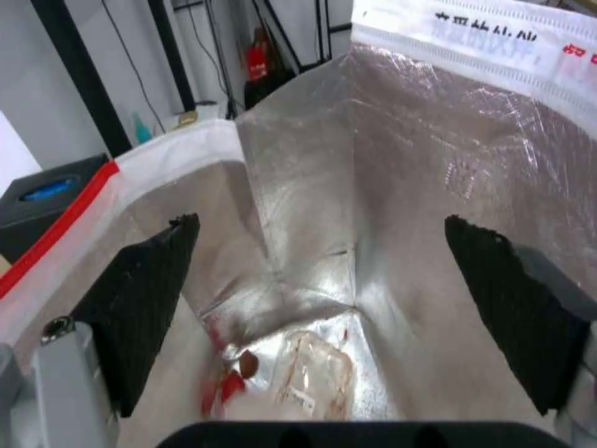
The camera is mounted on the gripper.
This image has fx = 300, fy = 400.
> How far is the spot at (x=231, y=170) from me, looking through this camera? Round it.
Roughly 11 inches
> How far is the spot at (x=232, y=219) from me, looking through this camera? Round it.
Roughly 12 inches
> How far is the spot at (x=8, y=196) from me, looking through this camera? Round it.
Roughly 25 inches
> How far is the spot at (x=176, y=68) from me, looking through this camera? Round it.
Roughly 48 inches
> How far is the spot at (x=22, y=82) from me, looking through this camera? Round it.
Roughly 26 inches
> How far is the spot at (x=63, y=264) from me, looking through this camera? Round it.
Roughly 8 inches
